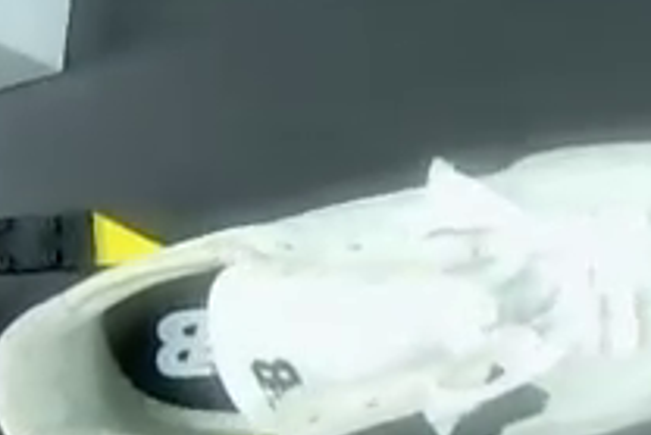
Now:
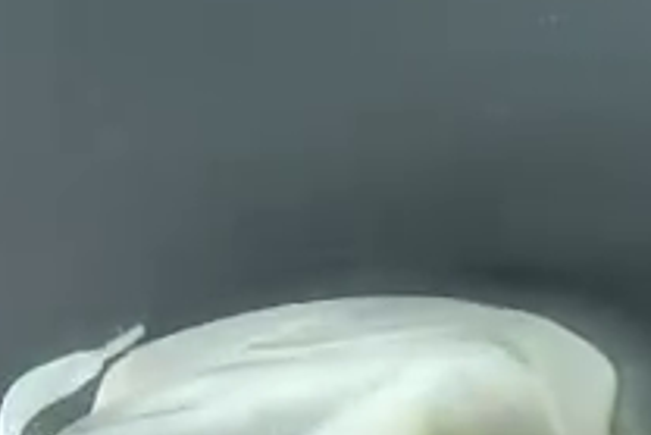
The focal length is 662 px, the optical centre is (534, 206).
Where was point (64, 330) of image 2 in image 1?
[486, 142]
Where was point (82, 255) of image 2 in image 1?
[507, 101]
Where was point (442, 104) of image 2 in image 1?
out of view
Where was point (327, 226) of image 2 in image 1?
out of view
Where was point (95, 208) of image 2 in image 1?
[519, 76]
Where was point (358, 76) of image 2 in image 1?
out of view
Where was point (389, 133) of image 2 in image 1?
out of view
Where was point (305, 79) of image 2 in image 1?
out of view
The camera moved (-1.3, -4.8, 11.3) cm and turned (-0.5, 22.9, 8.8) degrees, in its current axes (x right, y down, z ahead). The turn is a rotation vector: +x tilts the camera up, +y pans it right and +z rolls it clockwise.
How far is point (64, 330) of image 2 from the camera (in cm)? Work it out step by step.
Same point in image 1: (486, 142)
Lens distortion: too large to triangulate
Depth by eye: about 13.1 cm
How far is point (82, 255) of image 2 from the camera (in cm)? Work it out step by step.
Same point in image 1: (507, 101)
Lens distortion: too large to triangulate
Depth by eye: about 13.6 cm
